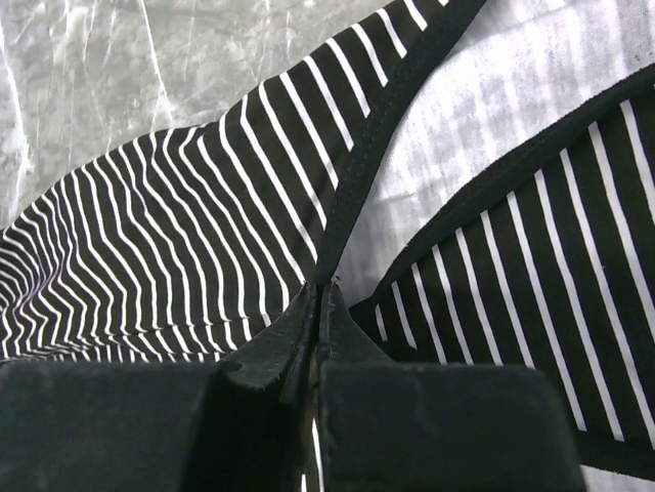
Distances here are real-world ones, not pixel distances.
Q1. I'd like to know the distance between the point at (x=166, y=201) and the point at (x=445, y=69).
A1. approximately 5.3 inches

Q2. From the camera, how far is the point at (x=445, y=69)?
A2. approximately 5.3 inches

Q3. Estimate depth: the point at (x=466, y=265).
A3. approximately 5.3 inches

